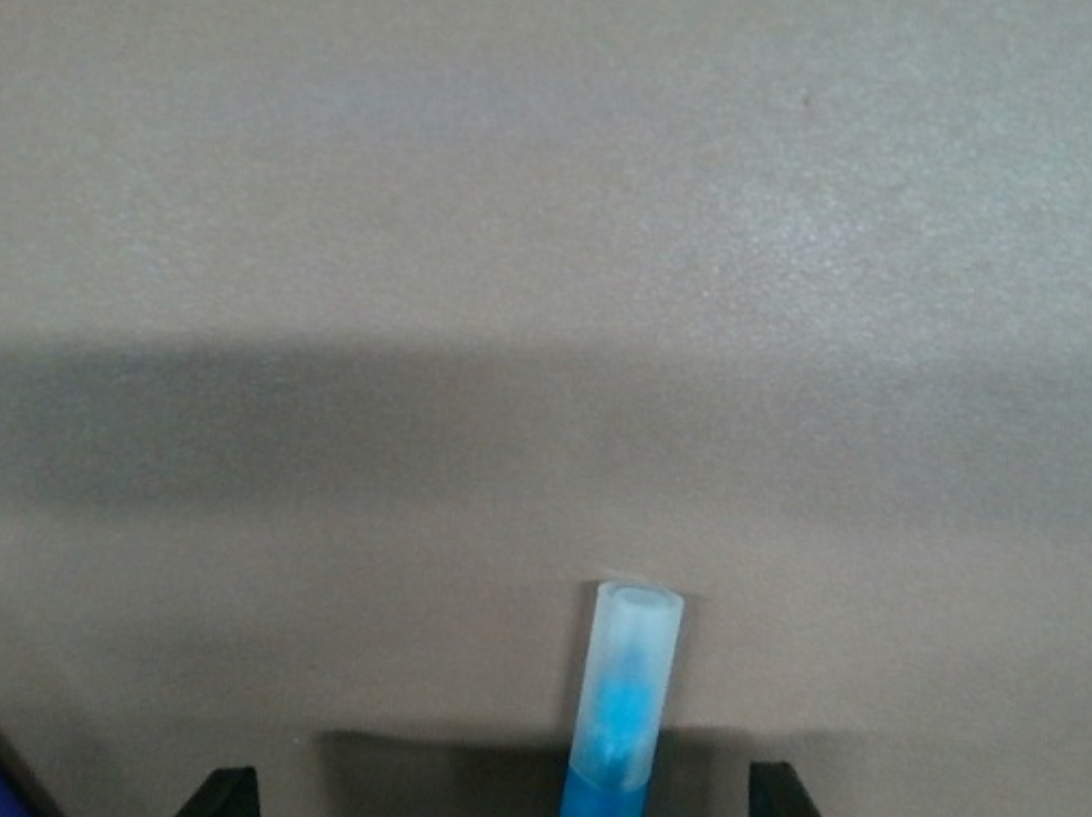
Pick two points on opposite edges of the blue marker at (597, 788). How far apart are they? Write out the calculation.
Physical size ≈ 1.5 cm
Endpoints: (564, 782), (647, 798)
Size in pixels = √((647 − 564)² + (798 − 782)²) = 85 px
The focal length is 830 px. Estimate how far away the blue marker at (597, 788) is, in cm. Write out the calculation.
Depth = focal length × physical size ÷ size in pixels = 830 × 1.5 ÷ 85 = 14.6 cm
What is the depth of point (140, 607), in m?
0.16
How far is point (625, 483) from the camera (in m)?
0.15
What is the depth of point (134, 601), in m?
0.16
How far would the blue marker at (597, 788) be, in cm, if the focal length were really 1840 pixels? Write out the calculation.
Depth = focal length × physical size ÷ size in pixels = 1840 × 1.5 ÷ 85 = 32.5 cm
